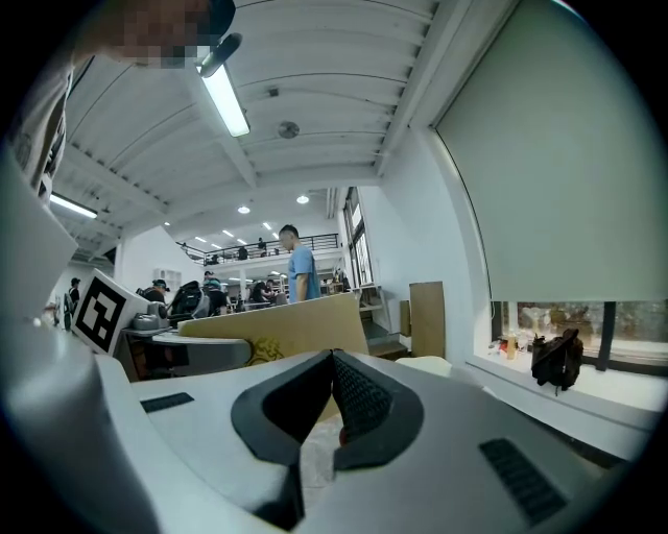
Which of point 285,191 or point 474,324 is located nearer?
point 474,324

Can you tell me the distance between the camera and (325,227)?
5.045 m

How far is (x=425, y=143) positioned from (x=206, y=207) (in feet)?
10.394

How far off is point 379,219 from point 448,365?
246.9 cm

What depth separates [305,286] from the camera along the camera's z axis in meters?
1.308

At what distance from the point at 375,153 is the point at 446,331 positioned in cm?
242.0

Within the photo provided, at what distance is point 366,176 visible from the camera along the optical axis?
7.396ft

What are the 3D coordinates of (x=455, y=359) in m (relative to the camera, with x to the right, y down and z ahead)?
(1.130, 0.815, 1.123)

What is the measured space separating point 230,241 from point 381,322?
5235mm

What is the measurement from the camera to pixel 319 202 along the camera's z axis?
481.3cm

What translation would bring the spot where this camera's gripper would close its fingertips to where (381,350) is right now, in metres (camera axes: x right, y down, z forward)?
(0.626, 0.974, 1.745)

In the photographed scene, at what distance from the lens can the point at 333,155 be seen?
1.985m

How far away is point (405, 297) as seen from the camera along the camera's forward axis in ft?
6.883

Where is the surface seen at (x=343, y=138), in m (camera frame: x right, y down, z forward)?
(0.137, -1.735, 1.682)

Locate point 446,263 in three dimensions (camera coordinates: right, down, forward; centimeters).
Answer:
(104.3, -7.4, 127.1)

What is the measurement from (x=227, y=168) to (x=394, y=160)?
235.1 cm

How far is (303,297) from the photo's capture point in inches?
50.69

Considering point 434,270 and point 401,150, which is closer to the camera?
point 434,270

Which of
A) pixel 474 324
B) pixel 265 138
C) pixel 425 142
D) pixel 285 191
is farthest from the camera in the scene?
pixel 285 191

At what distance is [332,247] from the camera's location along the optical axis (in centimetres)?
512.5

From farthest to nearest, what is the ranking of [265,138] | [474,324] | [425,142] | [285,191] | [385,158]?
[285,191]
[385,158]
[265,138]
[425,142]
[474,324]

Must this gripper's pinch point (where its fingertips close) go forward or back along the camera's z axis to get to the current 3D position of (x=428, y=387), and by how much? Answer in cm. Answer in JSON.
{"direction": "back", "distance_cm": 4.4}

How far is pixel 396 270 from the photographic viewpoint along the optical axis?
2.329 metres

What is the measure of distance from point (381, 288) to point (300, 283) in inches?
53.53

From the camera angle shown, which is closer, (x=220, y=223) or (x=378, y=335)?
(x=378, y=335)

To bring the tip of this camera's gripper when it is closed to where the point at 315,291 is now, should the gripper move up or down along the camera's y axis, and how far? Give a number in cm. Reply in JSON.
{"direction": "down", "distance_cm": 12.8}

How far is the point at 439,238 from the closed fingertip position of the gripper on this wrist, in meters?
1.622
